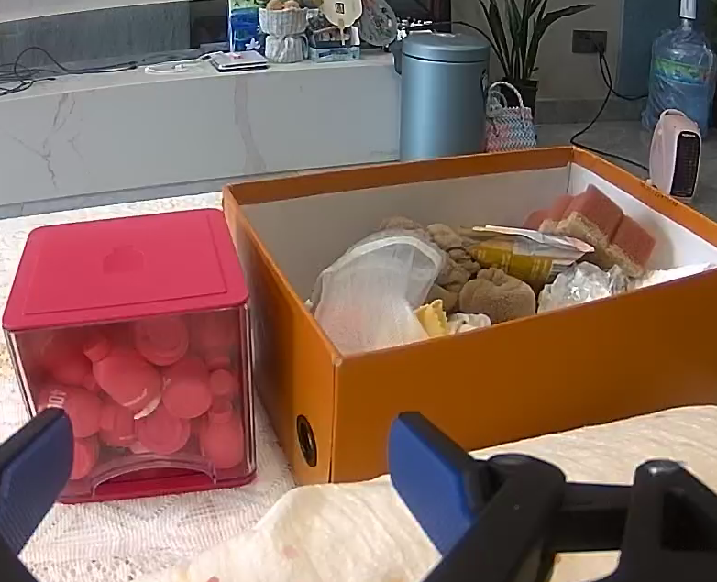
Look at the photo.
relative depth the point at [661, 395] wrt the point at [474, 547]	12 inches
the point at [443, 108] z-depth	70 inches
more remote of the point at [519, 70] and the point at [314, 460]	the point at [519, 70]
measured depth of the point at [235, 446]	14 inches
the point at [116, 442] range from camera	13 inches
the point at [116, 442] / the point at [443, 108] distance	63 inches
